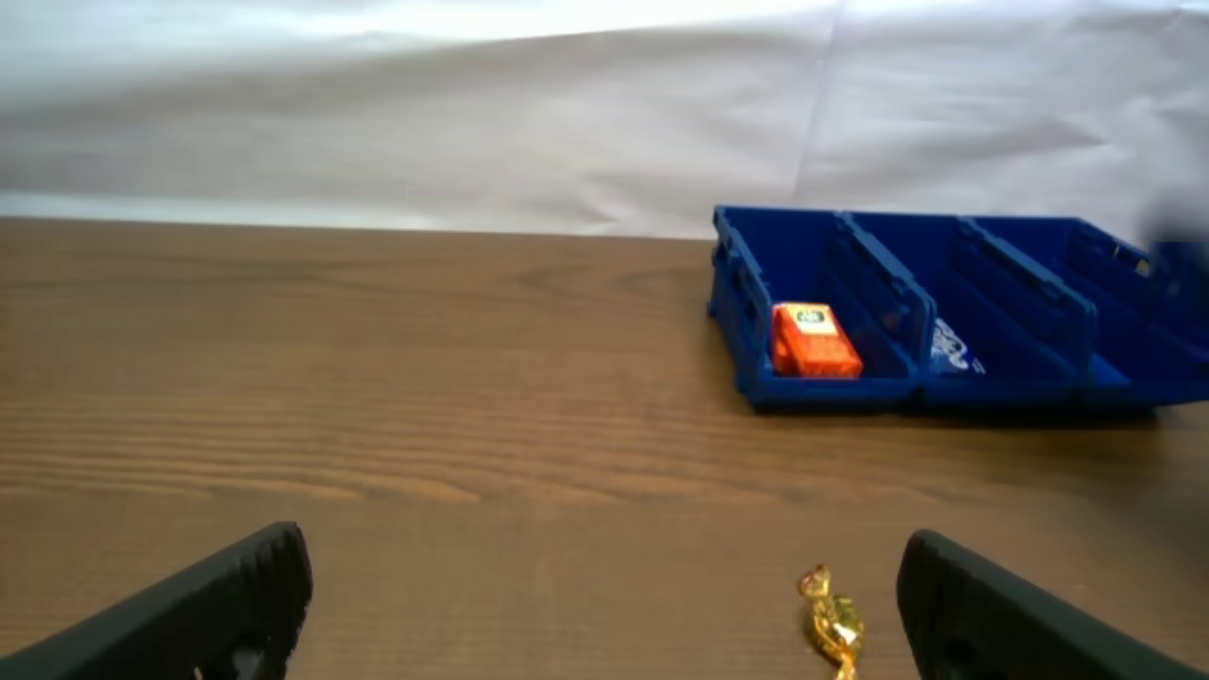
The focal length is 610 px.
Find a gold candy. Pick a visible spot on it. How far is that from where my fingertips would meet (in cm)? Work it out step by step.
Where the fingertips would meet: pixel (592, 568), depth ≈ 9.6 cm
Gold candy: pixel (837, 626), depth ≈ 25.4 cm
Forward = object depth − fingertip depth = 25.4 − 9.6 = 15.8 cm
Right of the fingertips ≈ 10.3 cm
Down from the fingertips ≈ 8.3 cm
Distance = √(forward² + right² + down²) = √(15.8² + 10.3² + 8.3²) = 20.6 cm
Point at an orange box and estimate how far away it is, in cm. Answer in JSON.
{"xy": [813, 348], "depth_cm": 37.4}
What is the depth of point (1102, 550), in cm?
30.7
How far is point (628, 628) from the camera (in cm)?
26.1
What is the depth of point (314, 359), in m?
0.417
